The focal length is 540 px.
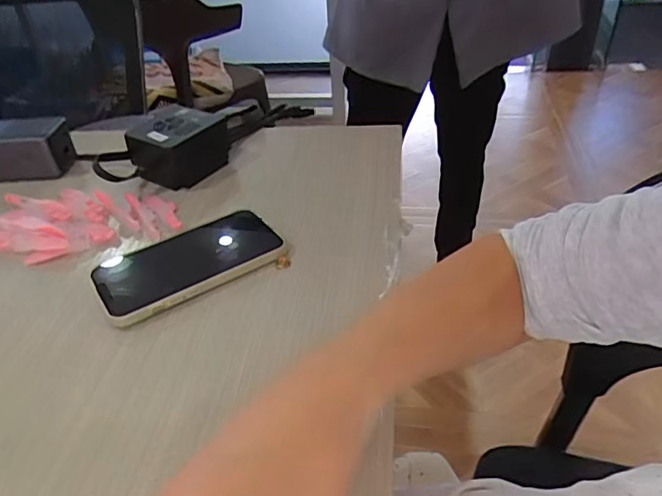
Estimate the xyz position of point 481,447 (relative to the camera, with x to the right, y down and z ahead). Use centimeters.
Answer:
(30.1, 40.1, 110.2)

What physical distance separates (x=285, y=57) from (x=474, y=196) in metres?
1.182

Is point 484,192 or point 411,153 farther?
point 411,153

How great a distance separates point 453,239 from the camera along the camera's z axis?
1.726 meters

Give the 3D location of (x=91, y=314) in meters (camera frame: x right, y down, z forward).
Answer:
(-0.170, 0.048, 0.369)

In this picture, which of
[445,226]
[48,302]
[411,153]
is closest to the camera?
[48,302]

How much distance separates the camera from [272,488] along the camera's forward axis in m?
0.192

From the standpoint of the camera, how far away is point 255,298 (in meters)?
0.381

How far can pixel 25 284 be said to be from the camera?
1.336ft

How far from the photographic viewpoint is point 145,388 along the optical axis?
12.70 inches

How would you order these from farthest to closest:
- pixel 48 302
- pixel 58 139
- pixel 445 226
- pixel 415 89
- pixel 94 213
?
pixel 445 226, pixel 415 89, pixel 58 139, pixel 94 213, pixel 48 302

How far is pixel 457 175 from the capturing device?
1.529 metres

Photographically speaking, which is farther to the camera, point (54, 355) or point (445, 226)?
point (445, 226)

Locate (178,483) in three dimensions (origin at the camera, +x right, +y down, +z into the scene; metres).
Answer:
(-0.057, 0.088, 0.196)

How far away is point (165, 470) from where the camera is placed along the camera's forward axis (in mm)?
285

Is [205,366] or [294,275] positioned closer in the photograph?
[205,366]

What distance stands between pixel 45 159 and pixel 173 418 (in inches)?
13.45

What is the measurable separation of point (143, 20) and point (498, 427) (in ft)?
3.347

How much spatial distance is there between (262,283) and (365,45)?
594 mm

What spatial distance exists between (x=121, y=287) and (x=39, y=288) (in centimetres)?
7.7

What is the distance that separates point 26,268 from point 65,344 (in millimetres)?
103

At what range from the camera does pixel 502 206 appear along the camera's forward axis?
69.87 inches

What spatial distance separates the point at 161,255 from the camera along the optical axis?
400 mm
